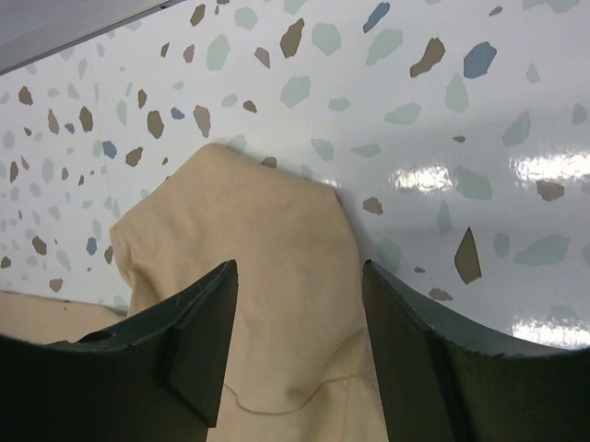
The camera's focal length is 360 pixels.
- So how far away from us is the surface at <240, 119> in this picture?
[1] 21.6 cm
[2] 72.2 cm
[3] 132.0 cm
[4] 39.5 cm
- 1
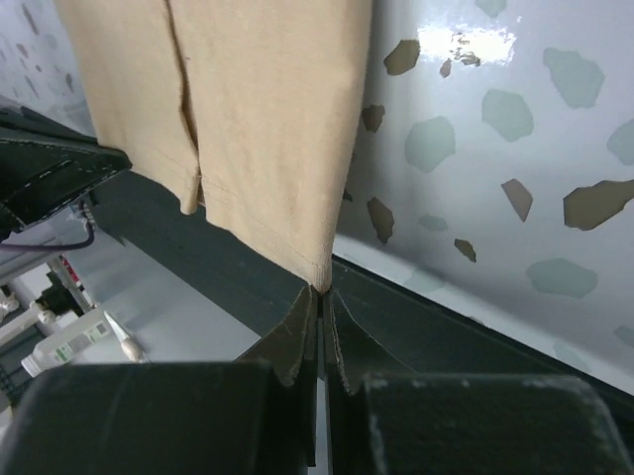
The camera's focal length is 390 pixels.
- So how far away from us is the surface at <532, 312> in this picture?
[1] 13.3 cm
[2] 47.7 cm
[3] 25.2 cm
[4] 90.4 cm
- 1
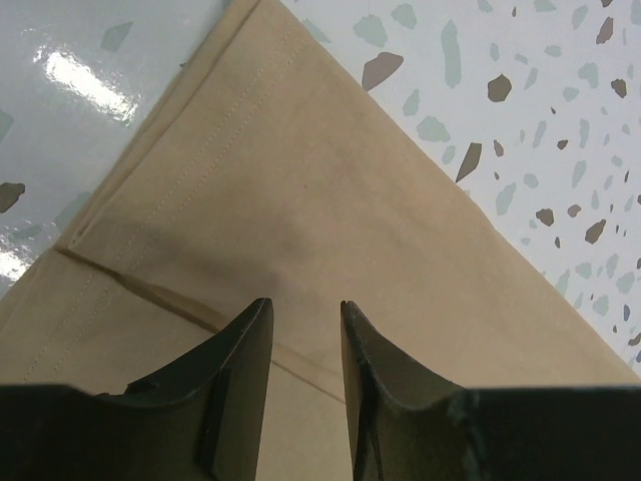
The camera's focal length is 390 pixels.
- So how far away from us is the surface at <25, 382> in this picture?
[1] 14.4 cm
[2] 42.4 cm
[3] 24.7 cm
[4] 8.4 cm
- 1
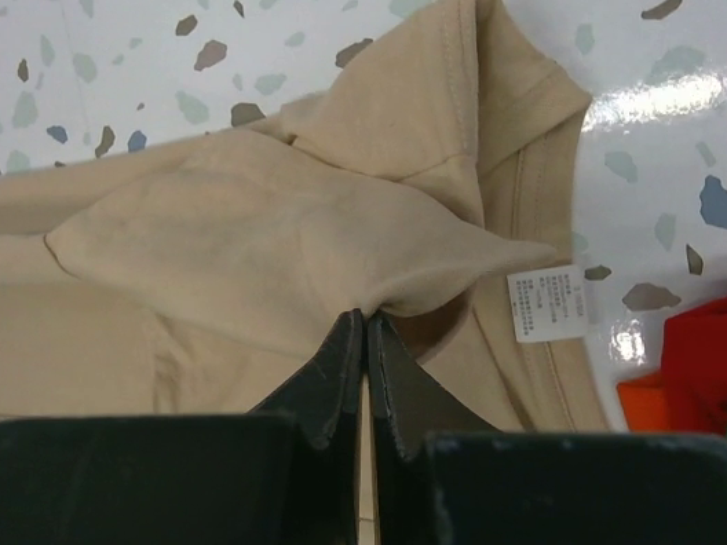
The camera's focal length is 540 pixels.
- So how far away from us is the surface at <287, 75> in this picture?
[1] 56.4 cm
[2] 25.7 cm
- 2
